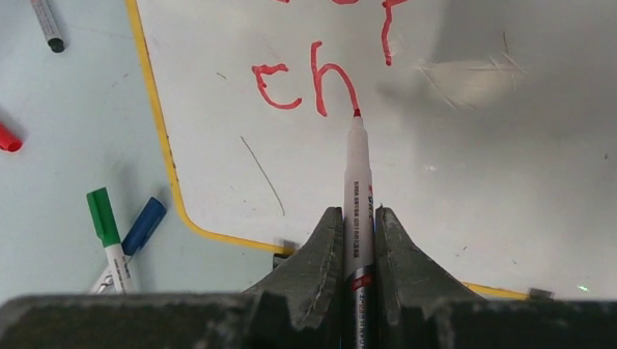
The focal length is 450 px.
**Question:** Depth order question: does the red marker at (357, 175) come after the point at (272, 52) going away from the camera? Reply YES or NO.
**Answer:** NO

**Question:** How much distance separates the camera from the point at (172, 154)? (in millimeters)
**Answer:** The camera is 272 millimeters from the point at (172, 154).

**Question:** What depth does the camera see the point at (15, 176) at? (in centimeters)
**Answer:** The point at (15, 176) sits about 36.8 centimeters away.

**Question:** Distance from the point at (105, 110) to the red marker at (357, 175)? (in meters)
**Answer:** ~0.280 meters

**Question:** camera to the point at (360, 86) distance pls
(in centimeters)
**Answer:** Around 21.2 centimeters.

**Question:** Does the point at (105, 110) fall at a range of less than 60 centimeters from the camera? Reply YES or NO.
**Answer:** YES

